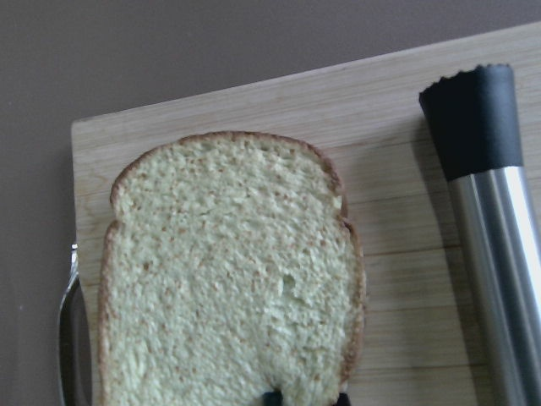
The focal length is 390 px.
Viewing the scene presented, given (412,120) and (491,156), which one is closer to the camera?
(491,156)

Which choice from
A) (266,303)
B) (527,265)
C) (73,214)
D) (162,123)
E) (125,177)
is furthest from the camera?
(73,214)

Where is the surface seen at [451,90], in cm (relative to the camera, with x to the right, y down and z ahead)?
(6.2, -3.8, 13.5)

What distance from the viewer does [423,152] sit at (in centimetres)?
16.1

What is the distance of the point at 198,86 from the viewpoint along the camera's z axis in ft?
0.690

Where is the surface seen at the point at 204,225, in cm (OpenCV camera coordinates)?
(-2.8, 1.0, 15.9)

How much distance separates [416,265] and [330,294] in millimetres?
39

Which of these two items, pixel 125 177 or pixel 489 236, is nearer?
pixel 489 236

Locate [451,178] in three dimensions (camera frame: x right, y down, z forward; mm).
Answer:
(64, -8, 139)

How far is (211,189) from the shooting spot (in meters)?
0.161

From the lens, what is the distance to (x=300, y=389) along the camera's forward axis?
0.145 metres

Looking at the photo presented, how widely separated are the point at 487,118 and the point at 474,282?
56 millimetres

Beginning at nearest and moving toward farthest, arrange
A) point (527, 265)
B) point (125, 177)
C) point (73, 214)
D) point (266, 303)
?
point (527, 265)
point (266, 303)
point (125, 177)
point (73, 214)

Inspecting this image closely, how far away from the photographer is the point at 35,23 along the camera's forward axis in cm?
24.3

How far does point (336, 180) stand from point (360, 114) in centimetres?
3.9

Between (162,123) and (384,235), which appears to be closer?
(384,235)

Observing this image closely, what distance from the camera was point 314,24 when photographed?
19.8 cm

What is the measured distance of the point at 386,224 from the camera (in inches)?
6.34

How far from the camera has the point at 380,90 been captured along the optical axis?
0.554ft

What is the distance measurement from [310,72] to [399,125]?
0.047m

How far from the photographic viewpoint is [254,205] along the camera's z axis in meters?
0.156

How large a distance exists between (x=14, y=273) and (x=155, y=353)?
0.402 feet

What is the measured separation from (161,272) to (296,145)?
0.250ft
